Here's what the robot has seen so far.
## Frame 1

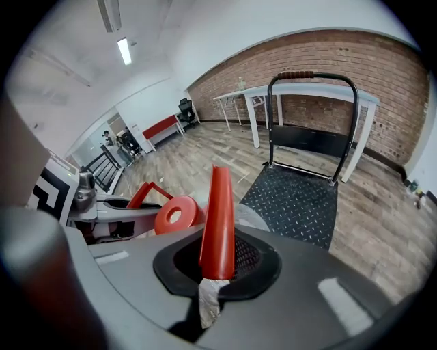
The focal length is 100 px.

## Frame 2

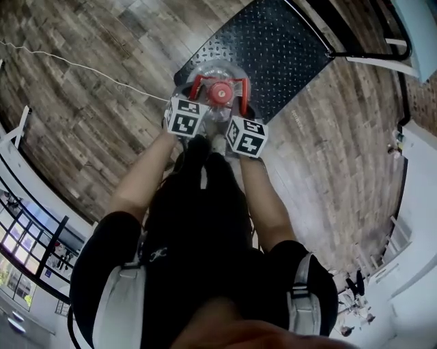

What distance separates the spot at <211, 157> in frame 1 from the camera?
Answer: 1.57 meters.
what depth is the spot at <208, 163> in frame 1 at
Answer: 1.48 meters.
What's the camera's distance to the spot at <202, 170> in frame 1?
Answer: 1.40 meters.
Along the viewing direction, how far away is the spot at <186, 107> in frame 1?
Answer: 3.05 meters.
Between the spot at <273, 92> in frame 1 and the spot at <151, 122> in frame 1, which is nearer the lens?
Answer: The spot at <273, 92> in frame 1.
